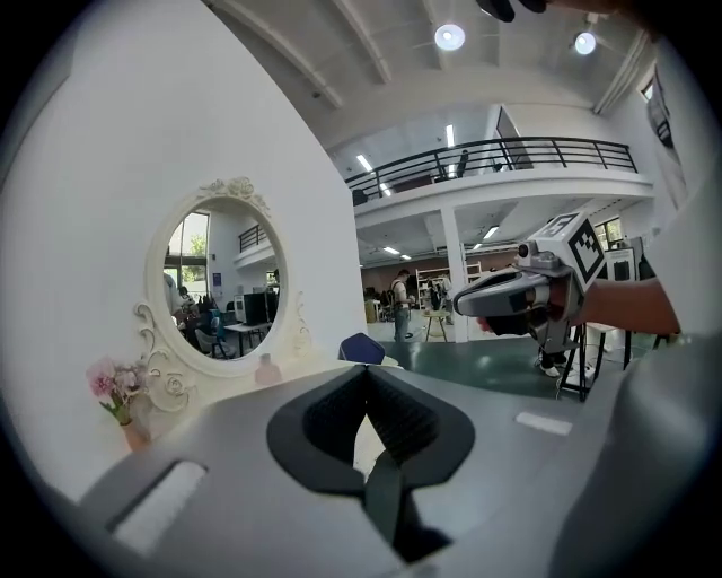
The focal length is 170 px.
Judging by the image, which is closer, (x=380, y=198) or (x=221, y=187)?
(x=221, y=187)

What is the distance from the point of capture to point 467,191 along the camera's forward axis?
2210 millimetres

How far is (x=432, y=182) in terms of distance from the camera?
2617 mm

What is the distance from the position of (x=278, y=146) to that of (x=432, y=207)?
2433 millimetres

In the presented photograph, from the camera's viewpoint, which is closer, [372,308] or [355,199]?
[355,199]

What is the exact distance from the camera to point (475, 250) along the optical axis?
4168 mm

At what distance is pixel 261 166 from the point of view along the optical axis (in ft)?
1.859

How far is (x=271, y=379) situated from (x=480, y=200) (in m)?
3.131

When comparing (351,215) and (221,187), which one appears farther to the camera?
(351,215)

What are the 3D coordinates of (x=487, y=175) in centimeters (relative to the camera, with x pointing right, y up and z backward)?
(192.4, 172.3, -201.5)

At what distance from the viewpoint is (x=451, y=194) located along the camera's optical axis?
231.2 cm

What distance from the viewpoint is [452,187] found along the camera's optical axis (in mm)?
2251

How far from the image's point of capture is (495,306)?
14.9cm

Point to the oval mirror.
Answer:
[225,282]

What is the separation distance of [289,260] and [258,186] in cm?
33.2

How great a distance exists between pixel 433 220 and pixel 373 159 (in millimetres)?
2593

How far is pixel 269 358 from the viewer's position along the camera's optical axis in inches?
20.88

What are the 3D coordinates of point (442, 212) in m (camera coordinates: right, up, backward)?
(1.232, 1.152, -2.397)
